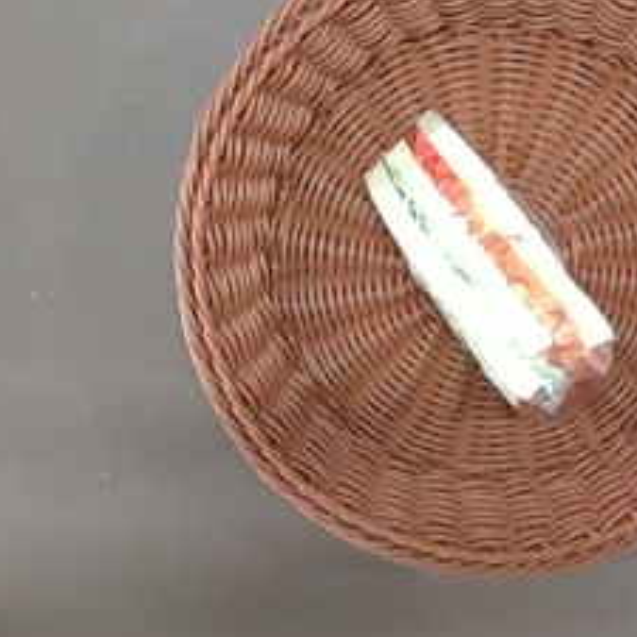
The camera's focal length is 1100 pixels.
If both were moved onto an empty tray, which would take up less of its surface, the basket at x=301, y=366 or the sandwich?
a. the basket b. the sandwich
b.
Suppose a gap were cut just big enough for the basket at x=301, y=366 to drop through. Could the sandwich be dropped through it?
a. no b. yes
b.
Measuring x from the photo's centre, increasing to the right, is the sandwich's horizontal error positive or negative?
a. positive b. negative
a.
